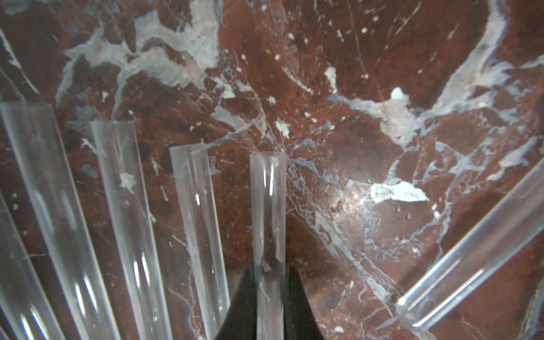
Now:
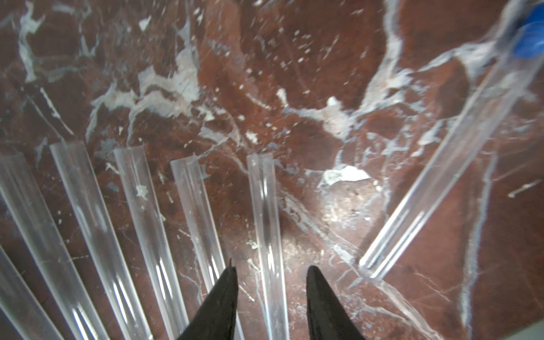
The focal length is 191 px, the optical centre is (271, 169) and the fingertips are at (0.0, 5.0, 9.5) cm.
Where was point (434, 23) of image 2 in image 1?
out of view
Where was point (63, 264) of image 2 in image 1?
[17, 261]
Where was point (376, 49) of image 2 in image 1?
[469, 29]
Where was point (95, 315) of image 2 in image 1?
[55, 327]
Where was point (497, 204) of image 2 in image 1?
out of view
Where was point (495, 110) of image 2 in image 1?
out of view
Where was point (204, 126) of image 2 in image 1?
[219, 105]
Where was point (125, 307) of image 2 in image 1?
[95, 323]
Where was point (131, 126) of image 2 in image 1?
[119, 92]
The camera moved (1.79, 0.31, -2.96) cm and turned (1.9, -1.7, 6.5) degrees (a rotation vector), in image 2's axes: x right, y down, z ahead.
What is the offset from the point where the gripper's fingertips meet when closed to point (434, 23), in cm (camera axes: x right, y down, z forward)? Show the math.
In image 1: out of view, so can't triangulate
Estimated depth ≈ 10.3 cm
Right of the camera ≈ 8.8 cm
Down from the camera ≈ -7.4 cm
Offset = (right, down, depth) − fingertips = (8.8, -7.4, 10.3) − (0.0, 5.0, 9.5) = (8.8, -12.4, 0.8) cm
Between the fingers? no
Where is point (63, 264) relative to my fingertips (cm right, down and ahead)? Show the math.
In image 1: (17, 261)
Lens distortion: small
With the camera's turn undone = (17, 261) rotated by (-1.9, 1.7, -6.5) degrees = (40, 293)
Parallax in y = 293 − 264 = 29 px
Pixels from centre = 293 − 169 = 124 px
Depth = (focal length × move down − pixels from centre × move ahead) / parallax = (191 × 0.31 − 124 × (-2.96)) / 29 = (59.21 − (-367.04)) / 29 = 426.25 / 29 = 14.7 cm
Right of the camera ≈ -16.0 cm
Down from the camera ≈ 6.9 cm
Offset = (right, down, depth) − fingertips = (-16.0, 6.9, 14.7) − (0.0, 5.0, 9.5) = (-16.0, 1.9, 5.2) cm
Between the fingers? no
